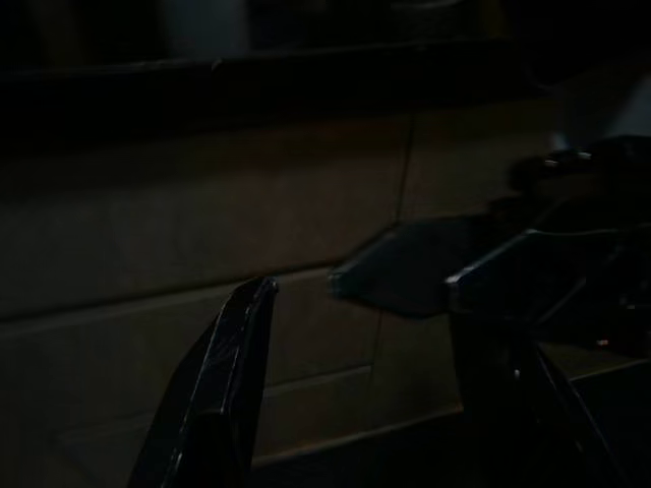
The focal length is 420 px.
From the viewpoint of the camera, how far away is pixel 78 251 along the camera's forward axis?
13.68 inches

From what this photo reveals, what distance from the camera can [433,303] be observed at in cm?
7.6

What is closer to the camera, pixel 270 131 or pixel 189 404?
pixel 189 404

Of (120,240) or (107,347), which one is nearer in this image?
(120,240)

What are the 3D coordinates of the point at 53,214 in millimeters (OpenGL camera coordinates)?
(-213, 21, -318)

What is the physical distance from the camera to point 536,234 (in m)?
0.07

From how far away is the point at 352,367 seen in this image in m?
0.60

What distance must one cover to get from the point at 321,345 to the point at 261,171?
0.28 m

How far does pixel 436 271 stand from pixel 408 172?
1.073ft

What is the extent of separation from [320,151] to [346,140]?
23 mm

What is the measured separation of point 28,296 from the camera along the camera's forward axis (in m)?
0.36

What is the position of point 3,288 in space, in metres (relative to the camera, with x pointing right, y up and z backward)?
(-0.278, -0.041, -0.351)

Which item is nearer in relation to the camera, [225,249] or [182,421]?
[182,421]

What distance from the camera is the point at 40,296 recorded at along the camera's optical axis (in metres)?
0.37

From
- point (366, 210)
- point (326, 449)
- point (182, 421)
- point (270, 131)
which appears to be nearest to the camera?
point (182, 421)

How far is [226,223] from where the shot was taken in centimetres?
37.1

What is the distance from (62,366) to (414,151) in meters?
0.43

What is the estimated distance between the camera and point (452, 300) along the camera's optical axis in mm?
74

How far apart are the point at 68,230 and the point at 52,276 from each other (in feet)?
0.18

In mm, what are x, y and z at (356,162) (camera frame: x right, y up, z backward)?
(25, 70, -367)

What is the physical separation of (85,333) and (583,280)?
45.5cm

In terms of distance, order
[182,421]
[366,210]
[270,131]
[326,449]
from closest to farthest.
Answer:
[182,421] → [270,131] → [366,210] → [326,449]

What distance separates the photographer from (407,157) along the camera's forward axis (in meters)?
0.38
